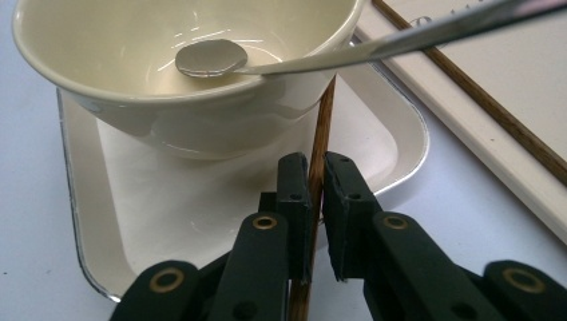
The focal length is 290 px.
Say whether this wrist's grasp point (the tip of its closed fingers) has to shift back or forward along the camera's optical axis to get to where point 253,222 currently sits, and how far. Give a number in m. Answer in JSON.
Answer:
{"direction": "back", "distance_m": 0.044}

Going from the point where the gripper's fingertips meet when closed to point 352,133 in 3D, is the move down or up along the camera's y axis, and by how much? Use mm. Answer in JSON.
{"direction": "up", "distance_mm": 21}

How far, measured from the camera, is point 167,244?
0.121 m

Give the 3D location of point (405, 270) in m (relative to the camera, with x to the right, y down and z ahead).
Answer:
(0.023, 0.021, 0.054)

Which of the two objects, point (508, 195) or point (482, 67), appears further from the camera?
point (482, 67)

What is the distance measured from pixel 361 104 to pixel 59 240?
15.7 centimetres

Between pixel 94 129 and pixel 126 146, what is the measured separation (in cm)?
2.2

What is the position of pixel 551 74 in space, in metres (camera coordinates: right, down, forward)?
(0.154, -0.050, 0.166)

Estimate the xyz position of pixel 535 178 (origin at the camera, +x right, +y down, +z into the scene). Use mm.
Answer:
(115, 8, 131)

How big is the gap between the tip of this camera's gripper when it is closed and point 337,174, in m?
0.027

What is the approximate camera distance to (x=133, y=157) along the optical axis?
14.3 centimetres

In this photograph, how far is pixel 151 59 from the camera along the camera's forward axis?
5.91 inches

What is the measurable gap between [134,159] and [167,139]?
0.198ft

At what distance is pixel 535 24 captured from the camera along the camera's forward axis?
0.190m

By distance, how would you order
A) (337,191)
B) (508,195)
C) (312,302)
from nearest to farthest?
(337,191), (312,302), (508,195)

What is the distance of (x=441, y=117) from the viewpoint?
0.480ft

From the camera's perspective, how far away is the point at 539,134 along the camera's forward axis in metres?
0.144

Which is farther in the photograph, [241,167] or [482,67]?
[482,67]

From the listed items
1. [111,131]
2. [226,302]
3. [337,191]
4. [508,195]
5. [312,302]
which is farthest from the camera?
[111,131]

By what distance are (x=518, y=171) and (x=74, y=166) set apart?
199 mm

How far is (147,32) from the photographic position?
0.147 metres

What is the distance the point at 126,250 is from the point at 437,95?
0.562 feet

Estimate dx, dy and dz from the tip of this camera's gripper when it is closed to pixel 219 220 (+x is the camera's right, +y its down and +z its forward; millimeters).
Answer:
(-37, 18, 12)

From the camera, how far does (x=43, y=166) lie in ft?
0.478

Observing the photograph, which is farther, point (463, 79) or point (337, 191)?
point (463, 79)

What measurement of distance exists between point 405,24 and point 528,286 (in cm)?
17.8

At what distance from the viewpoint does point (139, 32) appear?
144mm
